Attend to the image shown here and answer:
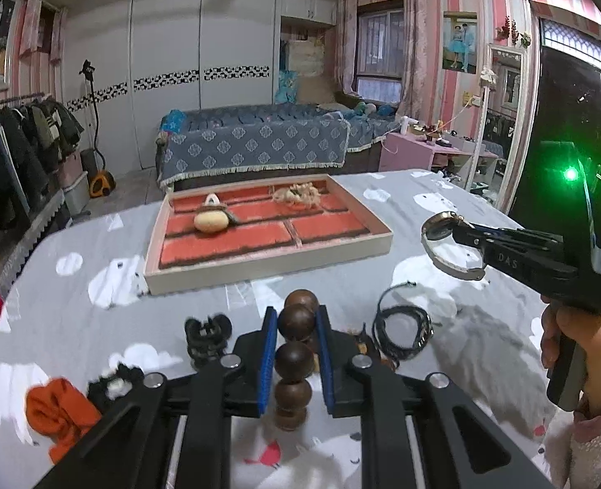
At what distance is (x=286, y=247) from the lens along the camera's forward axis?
36.1cm

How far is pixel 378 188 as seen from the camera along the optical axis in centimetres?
54.6

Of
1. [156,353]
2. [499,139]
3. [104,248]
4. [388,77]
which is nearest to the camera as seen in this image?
[156,353]

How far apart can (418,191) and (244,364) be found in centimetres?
57.8

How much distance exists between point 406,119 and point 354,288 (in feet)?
6.803

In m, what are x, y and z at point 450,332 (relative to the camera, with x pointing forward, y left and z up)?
(0.239, -0.169, -0.098)

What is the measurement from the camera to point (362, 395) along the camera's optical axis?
6.4cm

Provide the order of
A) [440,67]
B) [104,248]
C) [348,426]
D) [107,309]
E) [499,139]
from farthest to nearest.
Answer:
[499,139] > [440,67] > [104,248] > [107,309] > [348,426]

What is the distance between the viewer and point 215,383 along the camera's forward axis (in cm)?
6.3

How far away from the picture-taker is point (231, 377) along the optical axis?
0.069 metres

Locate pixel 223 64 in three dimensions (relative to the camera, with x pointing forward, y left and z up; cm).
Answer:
(263.3, 99.2, 236.7)

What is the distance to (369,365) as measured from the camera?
7.2 centimetres

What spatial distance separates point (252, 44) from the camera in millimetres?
2611

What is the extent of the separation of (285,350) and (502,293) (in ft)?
1.138

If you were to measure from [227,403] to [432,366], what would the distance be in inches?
8.80

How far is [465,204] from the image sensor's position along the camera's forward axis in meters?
0.509

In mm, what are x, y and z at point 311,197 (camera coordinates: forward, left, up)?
(464, -21, 85)

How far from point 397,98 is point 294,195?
3045mm

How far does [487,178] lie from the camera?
7.641 feet

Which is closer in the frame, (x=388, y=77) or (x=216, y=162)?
(x=216, y=162)

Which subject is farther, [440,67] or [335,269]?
[440,67]

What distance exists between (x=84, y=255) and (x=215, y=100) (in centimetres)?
330.5

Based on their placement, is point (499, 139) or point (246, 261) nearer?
point (246, 261)
